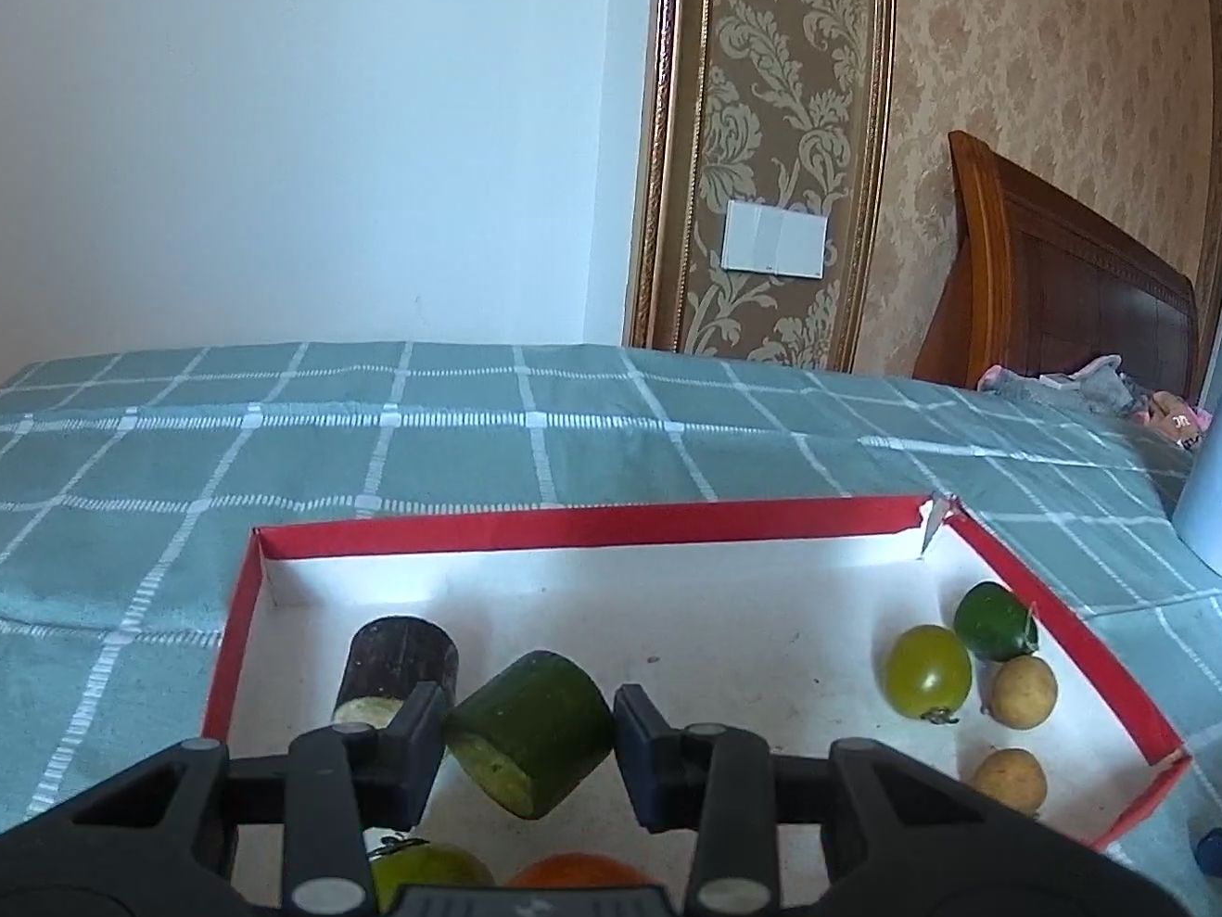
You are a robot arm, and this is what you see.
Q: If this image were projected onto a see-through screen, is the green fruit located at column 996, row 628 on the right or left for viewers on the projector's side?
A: right
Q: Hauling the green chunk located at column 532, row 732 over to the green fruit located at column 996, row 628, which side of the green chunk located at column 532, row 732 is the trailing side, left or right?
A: left
